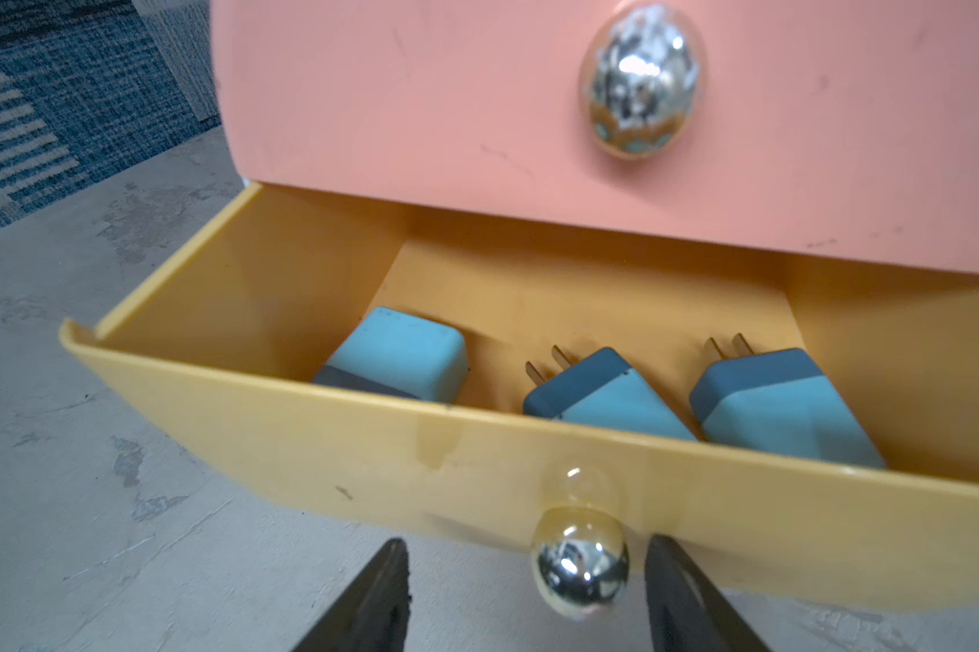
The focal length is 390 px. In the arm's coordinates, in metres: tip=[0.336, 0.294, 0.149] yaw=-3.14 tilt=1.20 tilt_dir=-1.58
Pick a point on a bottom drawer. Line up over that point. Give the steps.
Bottom drawer: at (952, 357)
Spot straight below the gripper: (532, 562)
Offset right in the image ≈ 0.114 m
Offset up in the image ≈ 0.043 m
Image right, in the arm's axes = (cos(yaw), sin(yaw)) = (cos(-3.14), sin(-3.14)) = (-1.000, -0.002)
Image up, in the arm's axes = (-sin(yaw), cos(yaw)) = (0.002, -1.000)
Move = offset right × image right + offset up × image up = 0.114 × (-1.000, -0.002) + 0.043 × (0.002, -1.000) = (-0.114, -0.043) m
Goal = tip + move = (0.336, 0.294) + (-0.114, -0.043) = (0.222, 0.251) m
Distance to move = √((-0.114)² + (-0.043)²) = 0.122 m
Lined up already (within 0.02 m)? 0.122 ≥ 0.02, so no
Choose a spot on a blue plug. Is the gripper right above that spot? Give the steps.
Blue plug: at (787, 394)
Spot straight below the gripper: (532, 562)
Offset right in the image ≈ 0.074 m
Offset up in the image ≈ 0.041 m
Image right, in the arm's axes = (cos(yaw), sin(yaw)) = (cos(-3.14), sin(-3.14)) = (-1.000, -0.002)
Image up, in the arm's axes = (-sin(yaw), cos(yaw)) = (0.002, -1.000)
Move = offset right × image right + offset up × image up = 0.074 × (-1.000, -0.002) + 0.041 × (0.002, -1.000) = (-0.074, -0.041) m
Goal = tip + move = (0.336, 0.294) + (-0.074, -0.041) = (0.262, 0.253) m
Distance to move = √((-0.074)² + (-0.041)²) = 0.085 m
Lined up (within 0.02 m)? 0.085 ≥ 0.02, so no
